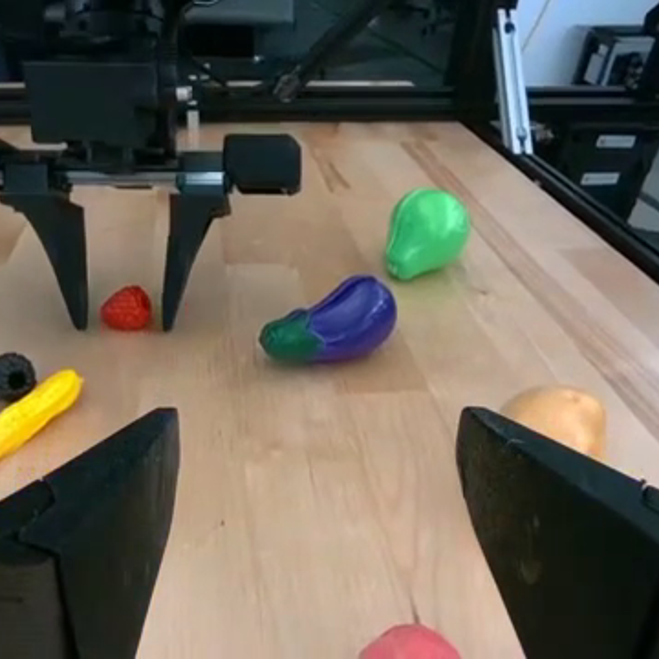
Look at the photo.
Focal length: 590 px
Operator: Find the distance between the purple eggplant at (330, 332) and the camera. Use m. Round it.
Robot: Roughly 0.29 m from the viewpoint.
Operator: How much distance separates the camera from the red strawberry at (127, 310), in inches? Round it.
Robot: Roughly 12 in from the viewpoint.
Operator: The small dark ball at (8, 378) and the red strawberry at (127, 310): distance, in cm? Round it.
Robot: Close to 7 cm.
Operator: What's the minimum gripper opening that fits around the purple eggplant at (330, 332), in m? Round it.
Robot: 0.03 m
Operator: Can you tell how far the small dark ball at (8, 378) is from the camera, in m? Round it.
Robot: The camera is 0.26 m from the small dark ball at (8, 378).
